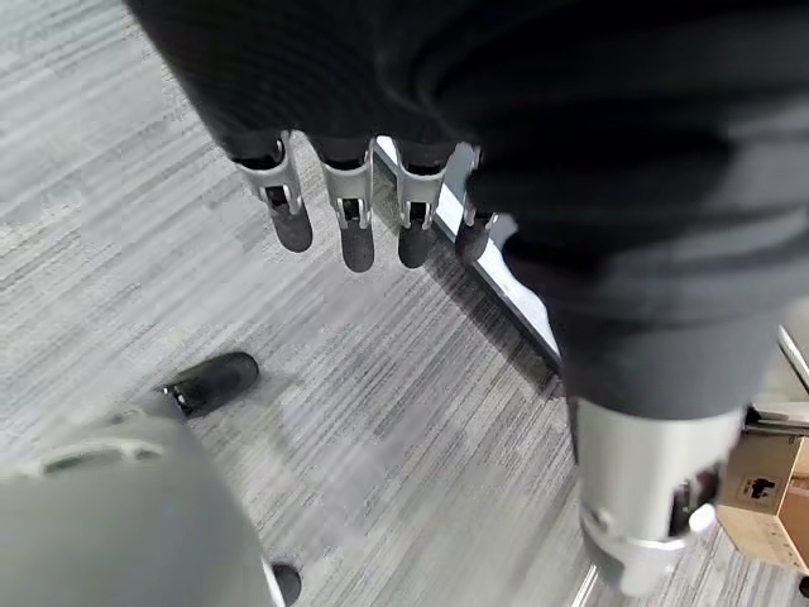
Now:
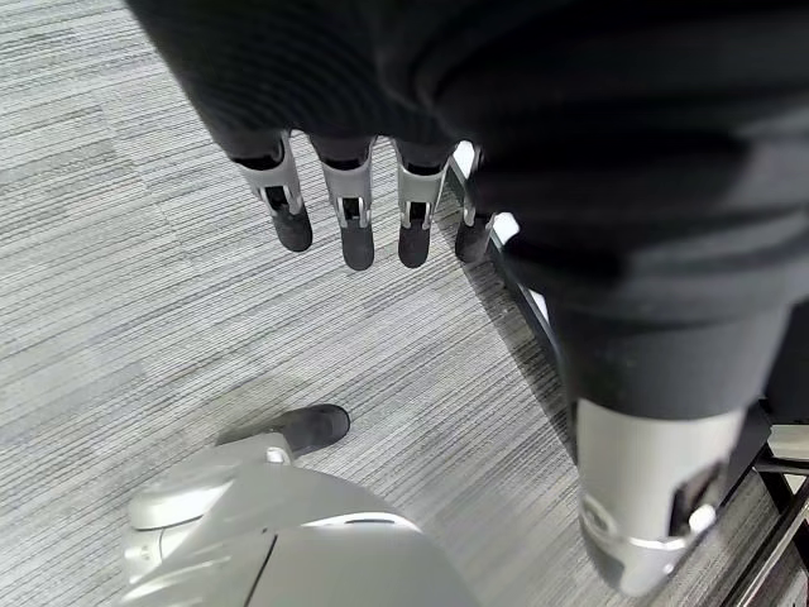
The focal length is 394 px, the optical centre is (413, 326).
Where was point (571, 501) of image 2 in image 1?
[505, 386]
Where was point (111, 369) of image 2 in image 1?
out of view
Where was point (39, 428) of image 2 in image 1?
out of view
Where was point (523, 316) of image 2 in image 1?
hidden
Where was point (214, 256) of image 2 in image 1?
[38, 217]
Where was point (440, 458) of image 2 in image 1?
[363, 377]
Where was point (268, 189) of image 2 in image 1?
on the gripper
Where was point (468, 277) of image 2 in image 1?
hidden
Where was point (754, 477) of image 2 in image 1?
hidden
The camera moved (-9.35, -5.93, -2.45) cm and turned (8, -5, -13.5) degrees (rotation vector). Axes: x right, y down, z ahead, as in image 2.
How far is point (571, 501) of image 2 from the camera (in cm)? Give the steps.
Same point in image 1: (505, 386)
Lens distortion: small
With the camera's turn undone = (505, 386) rotated by (-8, 5, 13.5) degrees = (521, 471)
Shift in x = 521 - 571 = -50 px
Pixels from centre = 521 - 413 = 108 px
Depth = (focal length * move right - pixels from centre * move ahead) / shift = (394 * (-9.35) - 108 * (-2.45)) / (-50) = (-3683.9 - (-264.6)) / (-50) = -3419.3 / (-50) = 68.4 cm
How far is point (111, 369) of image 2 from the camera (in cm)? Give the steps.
Same point in image 1: out of view, so can't triangulate
Depth by eye ~ 49.8 cm
